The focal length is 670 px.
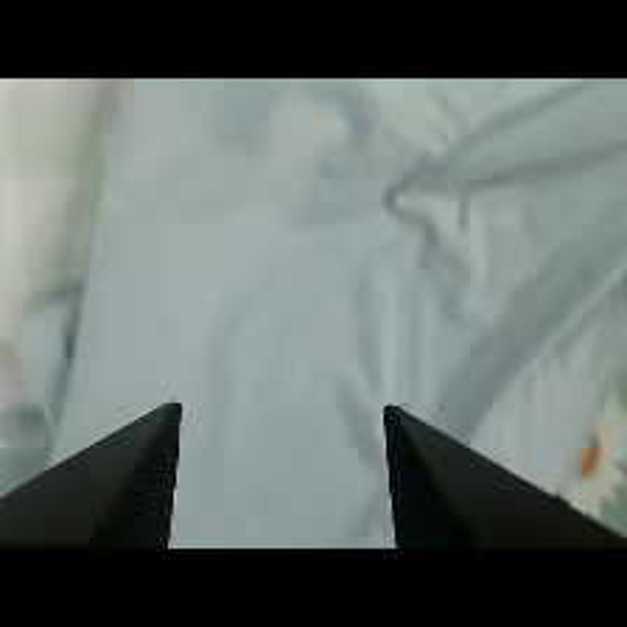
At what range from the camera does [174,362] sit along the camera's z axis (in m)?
0.341

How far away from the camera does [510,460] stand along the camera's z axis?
1.570 ft

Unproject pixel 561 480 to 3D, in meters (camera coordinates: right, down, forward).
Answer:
(0.205, 0.119, 0.512)

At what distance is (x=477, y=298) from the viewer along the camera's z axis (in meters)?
0.449

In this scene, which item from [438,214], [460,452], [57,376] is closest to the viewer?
[460,452]

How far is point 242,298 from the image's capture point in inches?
14.13

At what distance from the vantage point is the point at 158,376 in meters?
0.336

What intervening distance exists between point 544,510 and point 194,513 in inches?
11.56

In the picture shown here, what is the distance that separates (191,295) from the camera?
1.127 ft

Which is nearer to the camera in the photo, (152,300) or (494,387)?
(152,300)

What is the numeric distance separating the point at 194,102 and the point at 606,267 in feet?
1.142

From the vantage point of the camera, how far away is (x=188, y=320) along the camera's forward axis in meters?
0.343

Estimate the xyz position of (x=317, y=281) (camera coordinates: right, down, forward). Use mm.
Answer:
(15, -24, 383)

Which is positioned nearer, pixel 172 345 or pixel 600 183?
pixel 172 345

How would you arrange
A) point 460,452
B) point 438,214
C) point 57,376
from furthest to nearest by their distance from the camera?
point 438,214, point 57,376, point 460,452

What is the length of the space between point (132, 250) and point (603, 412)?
15.65 inches

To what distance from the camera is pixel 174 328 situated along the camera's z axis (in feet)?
1.115

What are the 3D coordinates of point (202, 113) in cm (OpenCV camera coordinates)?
(-4.6, -10.8, 34.4)

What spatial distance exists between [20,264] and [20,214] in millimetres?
22

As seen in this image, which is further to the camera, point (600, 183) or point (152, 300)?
point (600, 183)

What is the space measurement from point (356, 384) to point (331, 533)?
0.090 m

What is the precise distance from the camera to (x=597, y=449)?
532 mm

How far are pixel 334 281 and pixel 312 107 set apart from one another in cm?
9.8
